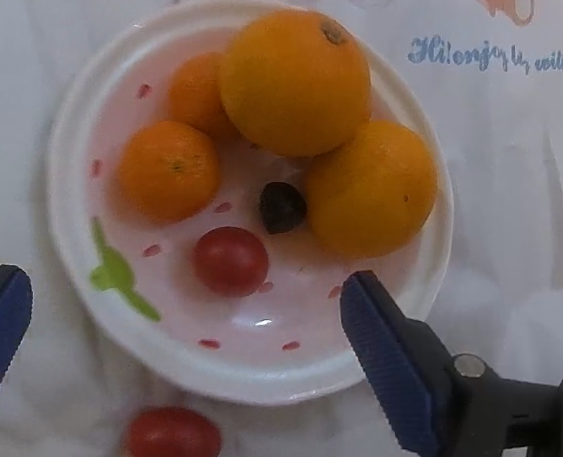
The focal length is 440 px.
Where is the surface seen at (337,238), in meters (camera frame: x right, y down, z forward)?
(0.025, 0.005, 0.196)

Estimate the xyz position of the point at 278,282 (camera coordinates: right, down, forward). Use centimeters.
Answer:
(-0.1, 2.6, 21.5)

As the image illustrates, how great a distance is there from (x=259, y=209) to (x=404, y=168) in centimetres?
7.3

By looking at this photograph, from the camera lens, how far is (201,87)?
0.19 m

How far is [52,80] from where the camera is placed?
18.2 cm

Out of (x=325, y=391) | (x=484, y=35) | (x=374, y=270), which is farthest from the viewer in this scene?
(x=484, y=35)

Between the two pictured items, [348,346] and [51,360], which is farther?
[348,346]

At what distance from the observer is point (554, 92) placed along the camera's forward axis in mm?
299

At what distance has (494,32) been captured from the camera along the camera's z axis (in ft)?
0.95

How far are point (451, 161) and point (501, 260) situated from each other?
0.07 metres

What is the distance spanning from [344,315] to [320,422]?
11.1 centimetres

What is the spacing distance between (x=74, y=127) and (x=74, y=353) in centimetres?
9.9

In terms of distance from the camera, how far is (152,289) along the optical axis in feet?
0.61

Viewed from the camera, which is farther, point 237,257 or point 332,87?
point 237,257

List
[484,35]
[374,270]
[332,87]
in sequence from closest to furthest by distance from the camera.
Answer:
1. [332,87]
2. [374,270]
3. [484,35]

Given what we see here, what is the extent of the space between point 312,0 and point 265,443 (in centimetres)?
24.7

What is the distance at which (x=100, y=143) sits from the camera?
0.608ft

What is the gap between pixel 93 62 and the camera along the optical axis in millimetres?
178

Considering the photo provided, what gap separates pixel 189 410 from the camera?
17.7 cm

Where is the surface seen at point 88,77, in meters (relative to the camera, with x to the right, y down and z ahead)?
(-0.086, -0.067, 0.176)

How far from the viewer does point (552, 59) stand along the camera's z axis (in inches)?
12.11

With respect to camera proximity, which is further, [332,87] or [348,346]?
[348,346]

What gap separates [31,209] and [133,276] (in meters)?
0.05
